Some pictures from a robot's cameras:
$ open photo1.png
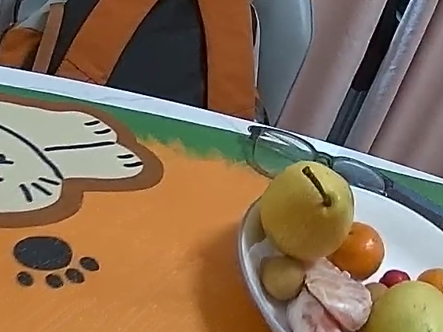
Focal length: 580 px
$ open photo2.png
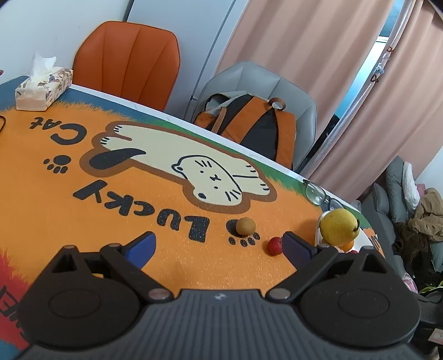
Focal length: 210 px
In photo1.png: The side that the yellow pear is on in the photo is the right.
